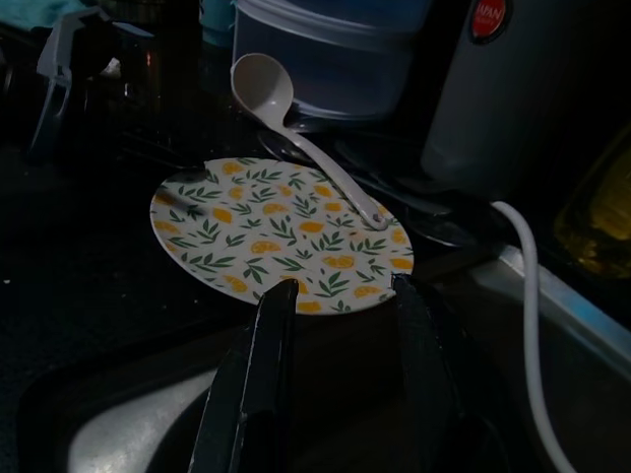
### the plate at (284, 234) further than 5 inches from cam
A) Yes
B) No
A)

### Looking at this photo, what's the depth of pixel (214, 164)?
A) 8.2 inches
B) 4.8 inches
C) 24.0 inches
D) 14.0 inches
D)

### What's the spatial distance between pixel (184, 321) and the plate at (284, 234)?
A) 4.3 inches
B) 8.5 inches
A)

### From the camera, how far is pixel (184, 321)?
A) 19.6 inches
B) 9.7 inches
B)

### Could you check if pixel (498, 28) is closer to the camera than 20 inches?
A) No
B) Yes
B)

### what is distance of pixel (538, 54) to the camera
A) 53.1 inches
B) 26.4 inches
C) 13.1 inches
C)

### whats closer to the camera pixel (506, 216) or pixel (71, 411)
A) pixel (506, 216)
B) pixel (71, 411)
B)

